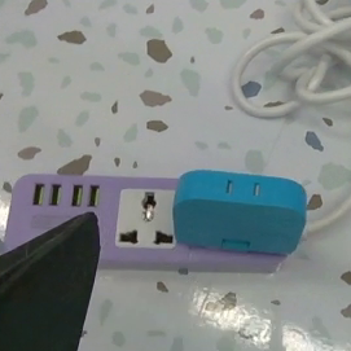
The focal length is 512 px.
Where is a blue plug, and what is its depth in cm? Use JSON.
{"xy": [240, 214], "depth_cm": 24.2}
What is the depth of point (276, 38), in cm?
33.1
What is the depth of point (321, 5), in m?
0.381
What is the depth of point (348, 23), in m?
0.292
